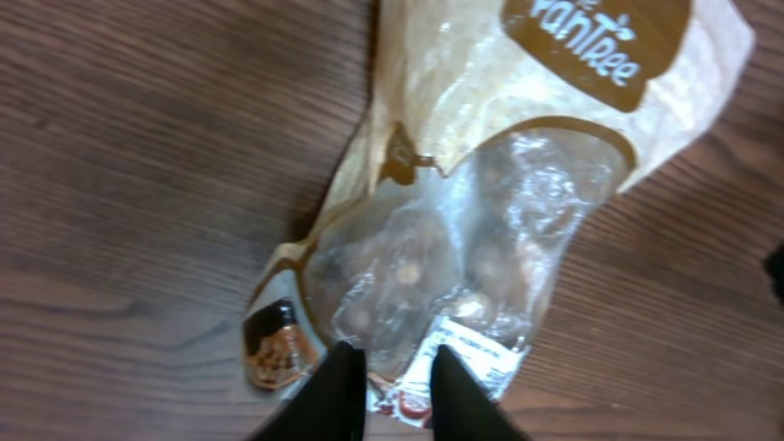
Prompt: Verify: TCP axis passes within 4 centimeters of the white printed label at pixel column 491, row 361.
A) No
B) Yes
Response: A

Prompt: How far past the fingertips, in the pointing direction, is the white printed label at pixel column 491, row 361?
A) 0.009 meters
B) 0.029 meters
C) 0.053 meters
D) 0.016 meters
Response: C

